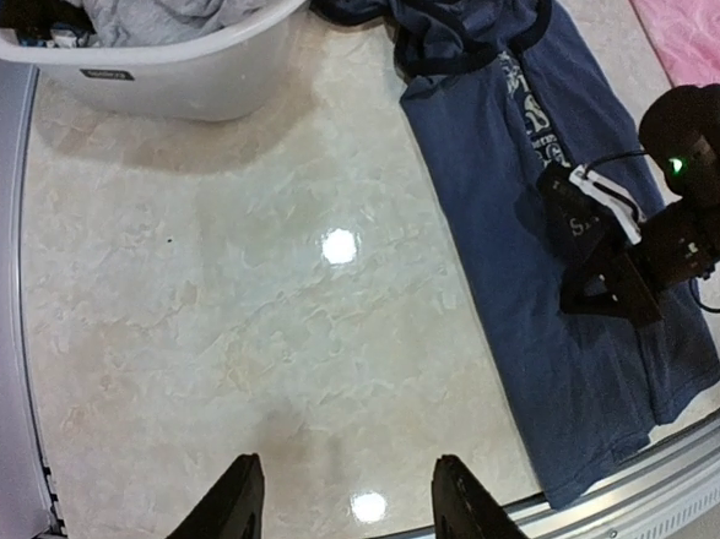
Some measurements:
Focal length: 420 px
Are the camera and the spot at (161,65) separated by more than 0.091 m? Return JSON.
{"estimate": true}
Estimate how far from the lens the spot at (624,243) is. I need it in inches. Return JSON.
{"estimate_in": 10.8}
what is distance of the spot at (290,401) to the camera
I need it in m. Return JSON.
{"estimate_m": 0.327}
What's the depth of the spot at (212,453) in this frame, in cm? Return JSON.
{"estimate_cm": 31.4}
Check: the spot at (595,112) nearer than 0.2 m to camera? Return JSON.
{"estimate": false}
